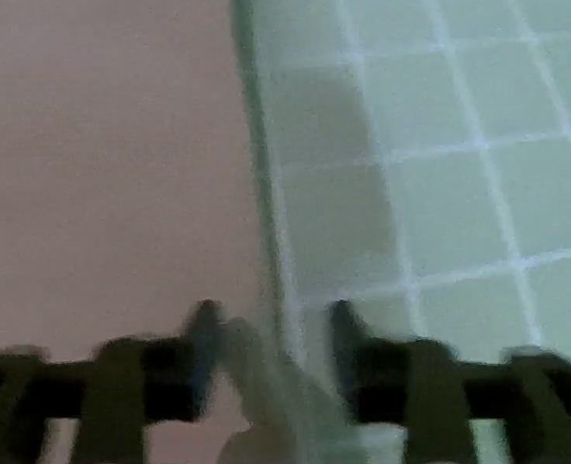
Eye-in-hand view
> the depth at the surface at (226, 173)?
About 204 mm.
> For this image, determine the depth of the surface at (545, 269).
About 187 mm.
> Judging from the image, how far is the surface at (417, 75) from the surface at (163, 84)?
About 100 mm.
> What is the depth value of the surface at (427, 77)?
About 217 mm.
